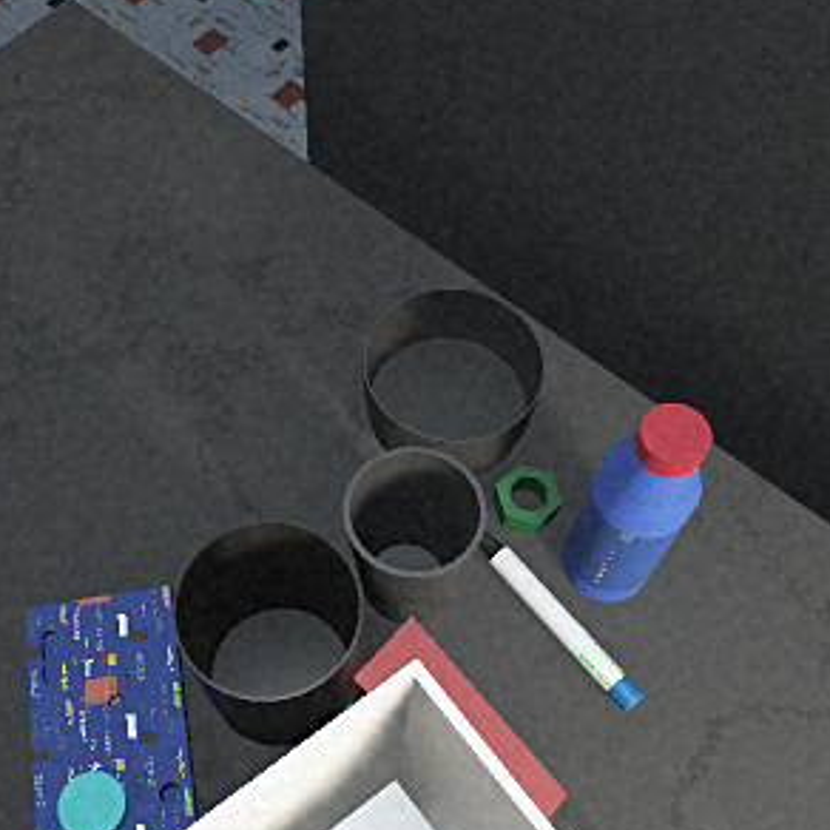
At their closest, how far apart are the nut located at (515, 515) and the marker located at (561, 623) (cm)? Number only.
1
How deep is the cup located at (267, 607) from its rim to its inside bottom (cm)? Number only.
10
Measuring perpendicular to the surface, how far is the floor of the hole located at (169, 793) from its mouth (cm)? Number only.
1
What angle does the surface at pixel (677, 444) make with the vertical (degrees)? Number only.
90
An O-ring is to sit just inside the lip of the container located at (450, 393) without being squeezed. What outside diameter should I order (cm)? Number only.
10
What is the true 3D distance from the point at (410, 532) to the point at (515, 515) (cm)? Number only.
6
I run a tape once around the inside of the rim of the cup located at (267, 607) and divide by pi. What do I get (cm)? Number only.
8
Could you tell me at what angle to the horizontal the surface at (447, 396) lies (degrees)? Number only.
0
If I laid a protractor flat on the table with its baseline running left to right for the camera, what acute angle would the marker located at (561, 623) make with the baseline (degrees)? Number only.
50
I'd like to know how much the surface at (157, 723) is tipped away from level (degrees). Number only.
0
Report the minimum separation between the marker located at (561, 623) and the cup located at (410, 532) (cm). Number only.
2
